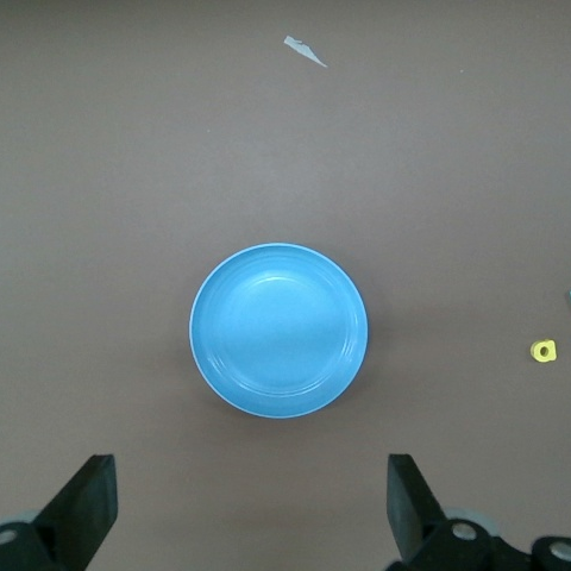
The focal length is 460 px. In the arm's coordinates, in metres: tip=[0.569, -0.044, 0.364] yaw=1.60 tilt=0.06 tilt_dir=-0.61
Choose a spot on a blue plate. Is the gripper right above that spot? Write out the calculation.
Blue plate: pixel (280, 326)
Spot straight below the gripper: (283, 302)
Gap right in the picture ≈ -0.005 m
Gap up in the picture ≈ -0.027 m
Picture right, in the arm's axes = (cos(yaw), sin(yaw)) = (cos(1.60), sin(1.60)) = (-0.029, 1.000)
Picture up, in the arm's axes = (-sin(yaw), cos(yaw)) = (-1.000, -0.029)
Move = gap right × picture right + gap up × picture up = -0.005 × (-0.029, 1.000) + (-0.027) × (-1.000, -0.029) = (0.027, -0.004) m
Target = tip + move = (0.569, -0.044) + (0.027, -0.004) = (0.596, -0.048) m
Distance to move = √(0.027² + (-0.004)²) = 0.027 m
Lined up (within 0.02 m)? 0.027 ≥ 0.02, so no
